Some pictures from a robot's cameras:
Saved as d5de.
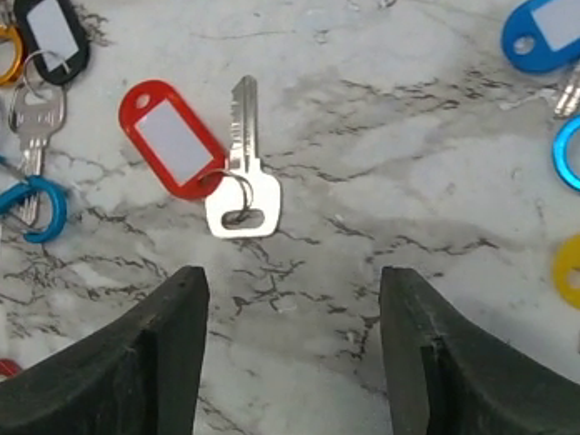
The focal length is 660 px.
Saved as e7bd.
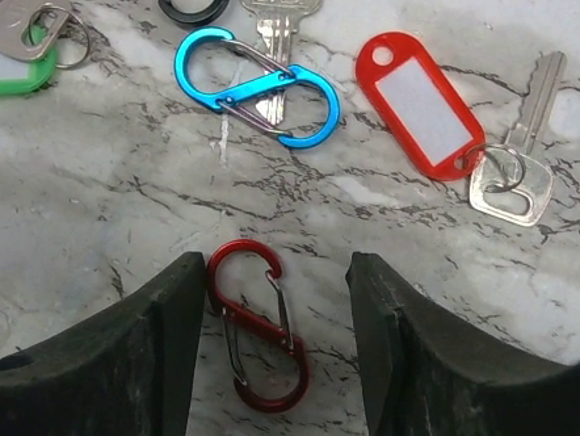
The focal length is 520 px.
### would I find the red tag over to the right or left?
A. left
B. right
B

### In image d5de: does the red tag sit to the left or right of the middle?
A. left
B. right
A

